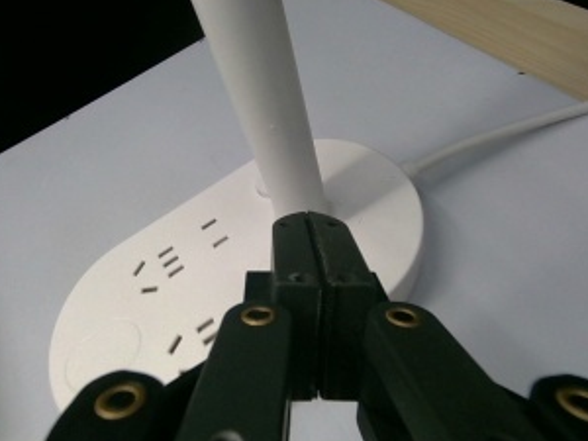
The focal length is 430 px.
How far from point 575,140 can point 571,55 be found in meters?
0.093

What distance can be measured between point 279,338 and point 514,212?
0.181 m

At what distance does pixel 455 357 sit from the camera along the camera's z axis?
6.5cm

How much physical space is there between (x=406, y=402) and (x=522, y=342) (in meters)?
0.143

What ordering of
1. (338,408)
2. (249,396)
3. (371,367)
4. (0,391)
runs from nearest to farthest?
(249,396)
(371,367)
(338,408)
(0,391)

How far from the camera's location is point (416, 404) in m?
0.058

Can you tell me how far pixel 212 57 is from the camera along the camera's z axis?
0.337m

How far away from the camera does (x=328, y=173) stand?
0.208 m

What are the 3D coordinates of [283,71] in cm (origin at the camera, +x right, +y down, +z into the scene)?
(-0.3, -4.3, 12.1)

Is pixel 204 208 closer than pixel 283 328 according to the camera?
No

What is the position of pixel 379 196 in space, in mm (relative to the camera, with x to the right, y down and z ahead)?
(38, -11, 195)

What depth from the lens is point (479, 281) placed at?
0.196m

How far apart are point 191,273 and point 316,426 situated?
0.273 ft

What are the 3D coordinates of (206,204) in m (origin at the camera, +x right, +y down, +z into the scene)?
(-0.044, -0.008, 0.211)

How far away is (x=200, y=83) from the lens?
321 millimetres

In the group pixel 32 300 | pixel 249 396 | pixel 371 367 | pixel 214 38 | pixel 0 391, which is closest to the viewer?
pixel 249 396

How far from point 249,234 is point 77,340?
90 mm

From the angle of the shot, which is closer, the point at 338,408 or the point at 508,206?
the point at 338,408

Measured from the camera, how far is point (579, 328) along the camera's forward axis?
0.178 metres

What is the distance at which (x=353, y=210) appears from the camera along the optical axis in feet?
0.633

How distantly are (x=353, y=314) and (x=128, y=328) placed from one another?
0.132m

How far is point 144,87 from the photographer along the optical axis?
33.5cm

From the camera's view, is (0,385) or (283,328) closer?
(283,328)
